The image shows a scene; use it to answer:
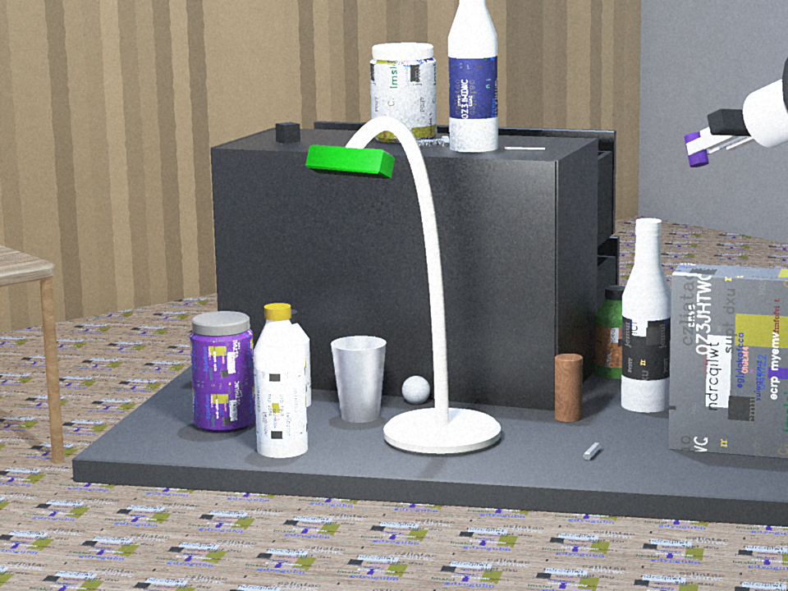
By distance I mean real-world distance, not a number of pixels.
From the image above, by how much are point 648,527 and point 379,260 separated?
58.92 inches

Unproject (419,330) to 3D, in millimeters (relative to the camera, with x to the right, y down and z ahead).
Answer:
(31, 43, 2136)

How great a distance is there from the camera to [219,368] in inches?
79.18

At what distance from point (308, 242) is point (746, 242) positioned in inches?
165.37

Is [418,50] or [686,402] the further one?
[418,50]

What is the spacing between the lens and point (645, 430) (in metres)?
2.013

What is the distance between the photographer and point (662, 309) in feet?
6.746

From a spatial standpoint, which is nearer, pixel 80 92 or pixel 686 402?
pixel 686 402

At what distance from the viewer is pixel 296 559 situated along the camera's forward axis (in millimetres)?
3310

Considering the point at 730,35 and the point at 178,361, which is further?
the point at 730,35

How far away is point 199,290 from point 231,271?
3293mm

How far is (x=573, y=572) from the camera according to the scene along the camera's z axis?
3220mm

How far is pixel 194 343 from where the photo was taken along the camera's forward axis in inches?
79.45

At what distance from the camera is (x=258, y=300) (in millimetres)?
2208

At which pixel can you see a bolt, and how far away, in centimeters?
(434, 142), 215.0 centimeters

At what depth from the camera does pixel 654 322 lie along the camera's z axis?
2056 mm

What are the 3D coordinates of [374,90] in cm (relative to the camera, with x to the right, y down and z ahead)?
(-2.5, -26.3, 219.7)

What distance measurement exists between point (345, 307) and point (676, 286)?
46.1 centimetres
